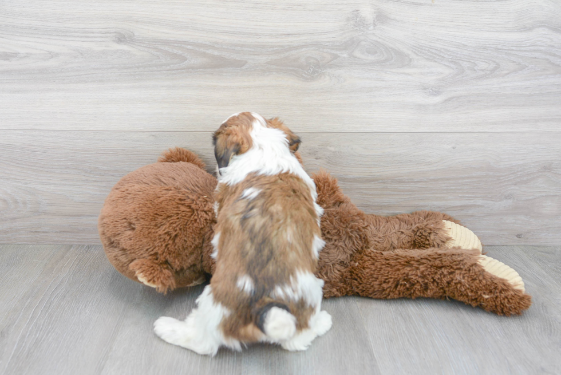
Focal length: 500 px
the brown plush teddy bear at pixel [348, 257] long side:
54.3 cm
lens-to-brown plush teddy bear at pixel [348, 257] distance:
66.2 cm
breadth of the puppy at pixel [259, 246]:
11.9 cm
